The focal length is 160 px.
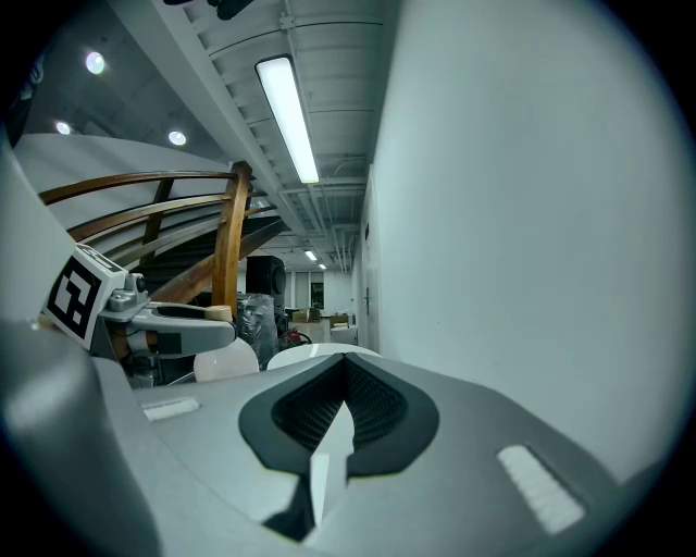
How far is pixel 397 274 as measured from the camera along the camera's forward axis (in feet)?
2.390

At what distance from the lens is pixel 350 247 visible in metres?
3.448

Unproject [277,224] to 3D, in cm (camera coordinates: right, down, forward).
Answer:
(-100.0, -78.6, 230.9)

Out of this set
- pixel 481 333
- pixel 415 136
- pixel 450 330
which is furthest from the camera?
pixel 415 136

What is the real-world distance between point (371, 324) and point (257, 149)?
201.2cm

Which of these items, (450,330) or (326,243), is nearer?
(450,330)

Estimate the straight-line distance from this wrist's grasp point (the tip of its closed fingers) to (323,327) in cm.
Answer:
461.6

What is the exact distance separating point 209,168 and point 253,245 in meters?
1.980

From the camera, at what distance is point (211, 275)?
3.555 ft

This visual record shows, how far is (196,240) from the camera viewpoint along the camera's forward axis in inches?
68.99

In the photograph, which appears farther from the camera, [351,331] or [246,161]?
[351,331]

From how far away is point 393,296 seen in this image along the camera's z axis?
2.654 feet

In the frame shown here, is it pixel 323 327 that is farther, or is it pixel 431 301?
pixel 323 327

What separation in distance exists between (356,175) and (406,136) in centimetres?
147.0

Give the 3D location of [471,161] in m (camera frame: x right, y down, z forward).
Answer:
(0.232, -0.213, 0.223)

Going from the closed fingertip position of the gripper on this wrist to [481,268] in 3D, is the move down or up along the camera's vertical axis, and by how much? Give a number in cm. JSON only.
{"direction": "up", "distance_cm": 6.9}

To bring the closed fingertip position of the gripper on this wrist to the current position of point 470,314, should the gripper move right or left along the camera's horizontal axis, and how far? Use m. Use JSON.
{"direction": "right", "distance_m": 0.244}

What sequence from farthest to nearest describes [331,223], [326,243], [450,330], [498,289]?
[326,243] > [331,223] > [450,330] > [498,289]

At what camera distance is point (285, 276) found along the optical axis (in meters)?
2.824

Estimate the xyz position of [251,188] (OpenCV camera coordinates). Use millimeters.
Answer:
(-1140, -1085, 1732)

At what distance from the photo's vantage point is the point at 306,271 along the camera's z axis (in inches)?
165.75

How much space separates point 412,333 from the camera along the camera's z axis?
0.550 metres

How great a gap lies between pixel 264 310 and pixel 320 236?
186.0 cm

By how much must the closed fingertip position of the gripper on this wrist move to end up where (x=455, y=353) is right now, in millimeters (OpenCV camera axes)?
(246, 111, 197)

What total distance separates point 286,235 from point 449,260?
3247 mm

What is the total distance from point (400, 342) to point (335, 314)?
11.999 ft

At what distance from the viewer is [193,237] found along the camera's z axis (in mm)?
1919
